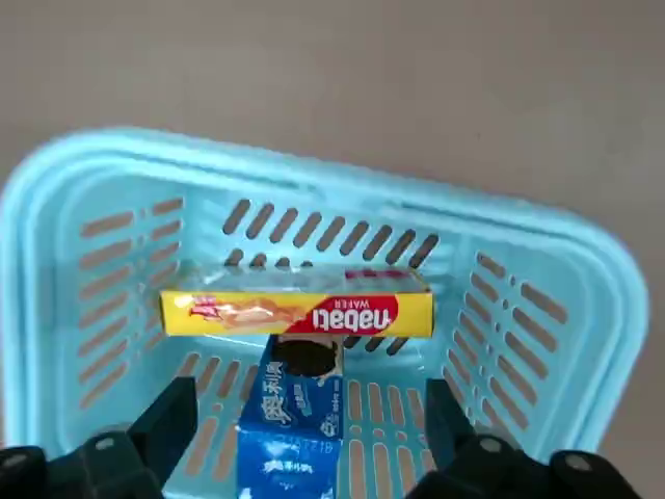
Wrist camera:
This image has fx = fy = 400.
closer to gripper tips (the blue packet at pixel x=287, y=415, the yellow-orange box at pixel x=295, y=312)	the blue packet
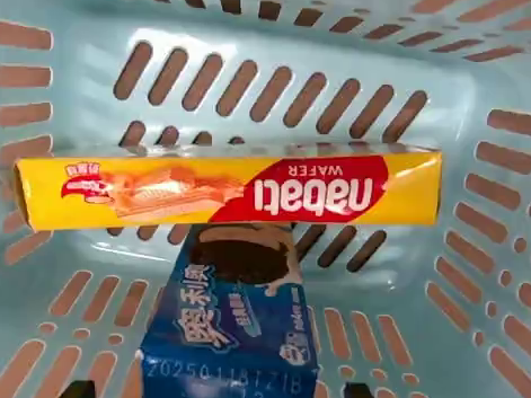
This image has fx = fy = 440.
closer to gripper tips (the yellow-orange box at pixel x=227, y=189, the blue packet at pixel x=227, y=379)	the blue packet
